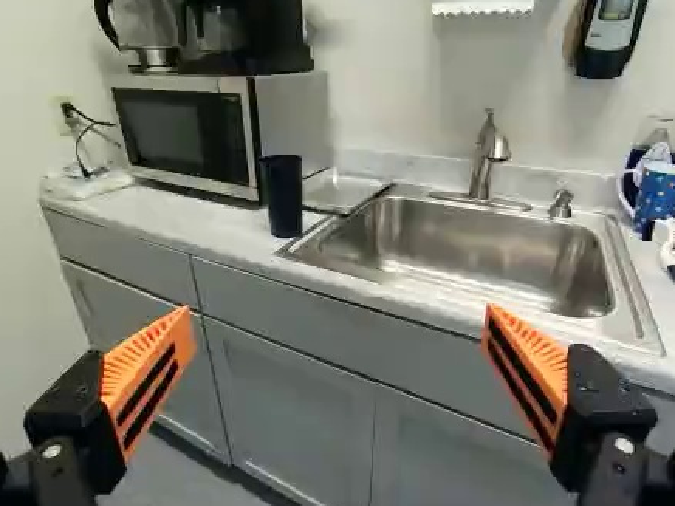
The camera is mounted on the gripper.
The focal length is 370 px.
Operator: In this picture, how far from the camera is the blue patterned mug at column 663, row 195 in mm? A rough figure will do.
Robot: The range from the camera to the blue patterned mug at column 663, row 195 is 699 millimeters.
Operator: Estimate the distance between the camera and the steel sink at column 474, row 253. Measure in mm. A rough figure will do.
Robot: The range from the camera to the steel sink at column 474, row 253 is 919 millimeters.
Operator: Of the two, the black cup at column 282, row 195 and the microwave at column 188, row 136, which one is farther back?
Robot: Of the black cup at column 282, row 195 and the microwave at column 188, row 136, the one with the larger depth is the microwave.
